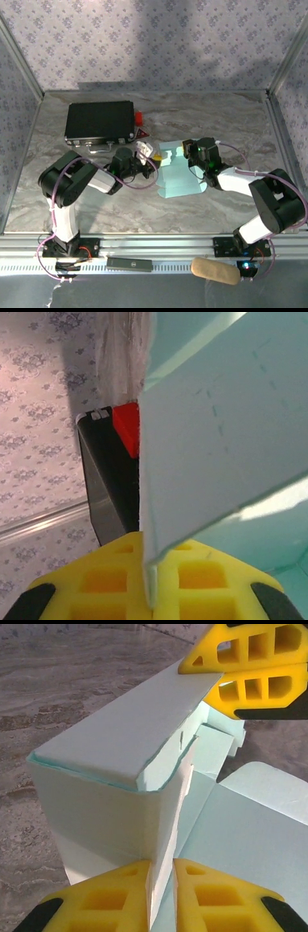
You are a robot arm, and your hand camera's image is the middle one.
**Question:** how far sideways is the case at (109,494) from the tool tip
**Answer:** left: 0.044 meters

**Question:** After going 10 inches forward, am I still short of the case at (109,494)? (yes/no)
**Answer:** no

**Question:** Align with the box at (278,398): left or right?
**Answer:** right

